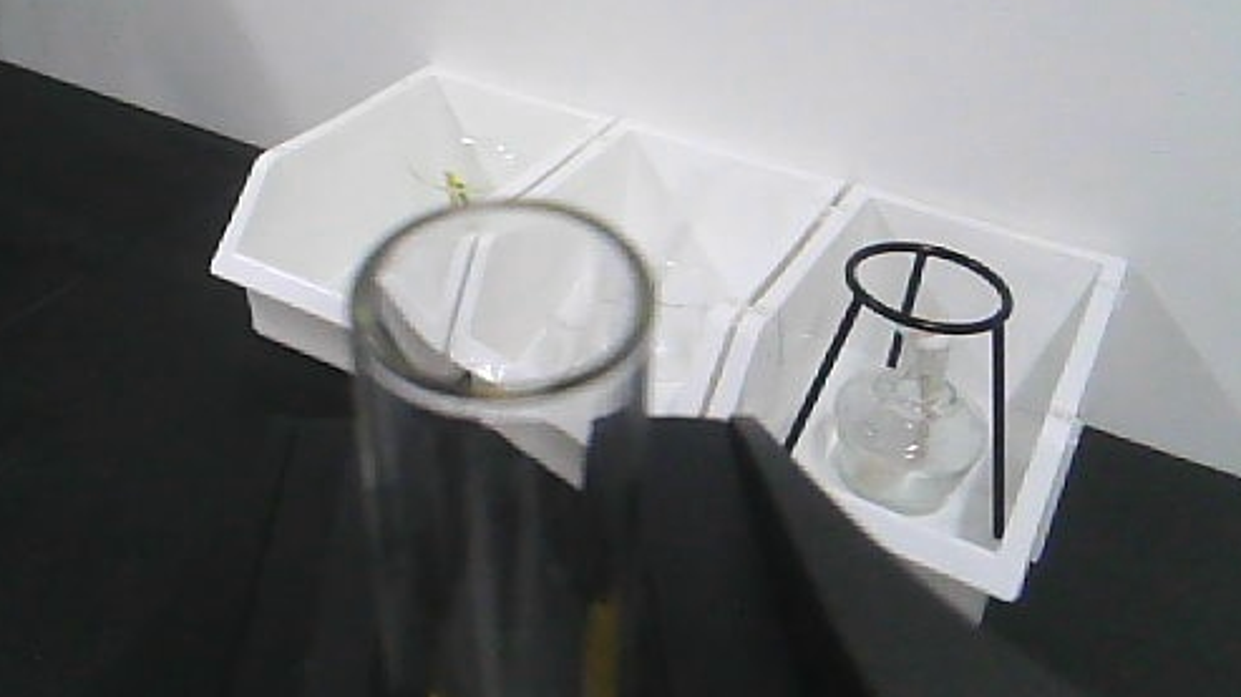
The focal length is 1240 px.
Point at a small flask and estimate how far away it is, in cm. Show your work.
Position in the image: (912, 436)
Endpoints: (867, 373), (956, 486)
Size in the image = sqrt((956 - 867)^2 + (486 - 373)^2) = 144 px
Physical size ≈ 7.6 cm
Depth = focal length * physical size / size in the image = 1240 * 7.6 / 144 = 65.4 cm
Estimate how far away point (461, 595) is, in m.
0.09
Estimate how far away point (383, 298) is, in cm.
10.0
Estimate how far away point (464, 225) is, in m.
0.11
